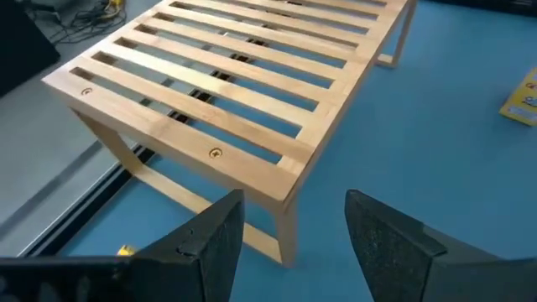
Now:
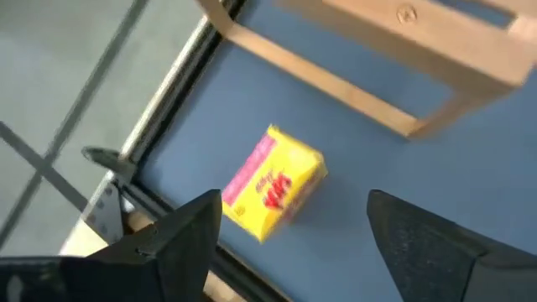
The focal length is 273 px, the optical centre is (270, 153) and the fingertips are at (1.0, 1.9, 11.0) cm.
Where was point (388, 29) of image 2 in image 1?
[202, 162]
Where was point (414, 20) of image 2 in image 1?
[220, 157]
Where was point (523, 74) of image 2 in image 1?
[286, 194]
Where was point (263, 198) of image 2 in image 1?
out of view
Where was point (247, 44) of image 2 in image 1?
[150, 182]
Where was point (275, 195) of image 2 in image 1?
out of view
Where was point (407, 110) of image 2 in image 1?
[268, 232]
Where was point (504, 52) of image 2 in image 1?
[275, 179]
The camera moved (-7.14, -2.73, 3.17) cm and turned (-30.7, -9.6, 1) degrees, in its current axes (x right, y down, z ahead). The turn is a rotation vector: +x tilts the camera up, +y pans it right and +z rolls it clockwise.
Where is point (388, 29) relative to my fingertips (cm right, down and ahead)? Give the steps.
In image 1: (202, 162)
Lens distortion: small
With the camera's turn undone = (202, 162) rotated by (30.7, 9.6, -1) degrees = (243, 6)
Shift in x = 243 - 388 = -145 px
Pixels from centre = 243 - 270 = -27 px
Depth = (focal length * move right - pixels from centre * move ahead) / shift = (273 * (-7.14) - (-27) * 3.17) / (-145) = (-1949.22 - (-85.59)) / (-145) = -1863.63 / (-145) = 12.9 cm
Right of the camera = (x - centre x) * depth / focal length = (388 - 270) * 12.9 / 273 = 5.6 cm
Down from the camera = (y - centre y) * depth / focal length = (29 - 153) * 12.9 / 273 = -5.9 cm
From the fingertips = (right, down, depth) - fingertips = (5.6, -5.9, 12.9) - (1.0, 1.9, 11.0) = (4.6, -7.8, 1.9) cm
Would the fingertips close on that exact spot? no
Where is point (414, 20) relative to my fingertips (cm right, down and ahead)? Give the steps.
In image 1: (220, 157)
Lens distortion: small
With the camera's turn undone = (220, 157) rotated by (30.7, 9.6, -1) degrees = (262, -2)
Shift in x = 262 - 414 = -152 px
Pixels from centre = 262 - 270 = -8 px
Depth = (focal length * move right - pixels from centre * move ahead) / shift = (273 * (-7.14) - (-8) * 3.17) / (-152) = (-1949.22 - (-25.36)) / (-152) = -1923.86 / (-152) = 12.7 cm
Right of the camera = (x - centre x) * depth / focal length = (414 - 270) * 12.7 / 273 = 6.7 cm
Down from the camera = (y - centre y) * depth / focal length = (20 - 153) * 12.7 / 273 = -6.2 cm
From the fingertips = (right, down, depth) - fingertips = (6.7, -6.2, 12.7) - (1.0, 1.9, 11.0) = (5.7, -8.1, 1.7) cm
Would the fingertips close on that exact spot? no
